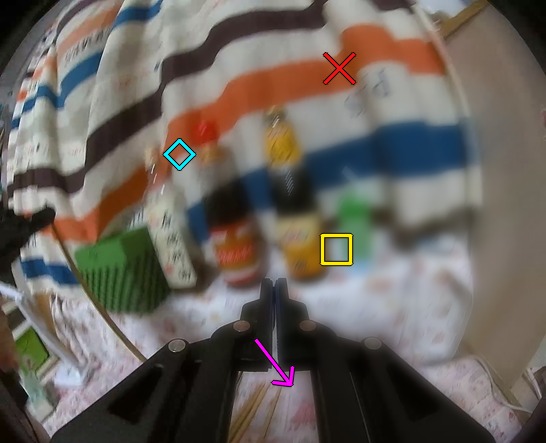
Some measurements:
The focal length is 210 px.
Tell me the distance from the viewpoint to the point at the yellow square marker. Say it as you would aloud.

thirty-six centimetres

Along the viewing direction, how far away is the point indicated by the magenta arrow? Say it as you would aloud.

twenty-six centimetres

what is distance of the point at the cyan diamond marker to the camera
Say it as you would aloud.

thirty centimetres

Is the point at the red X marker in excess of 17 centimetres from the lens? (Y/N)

Y

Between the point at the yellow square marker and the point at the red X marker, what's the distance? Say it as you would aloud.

thirty-one centimetres

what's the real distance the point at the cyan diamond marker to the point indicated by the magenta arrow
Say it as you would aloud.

forty-one centimetres

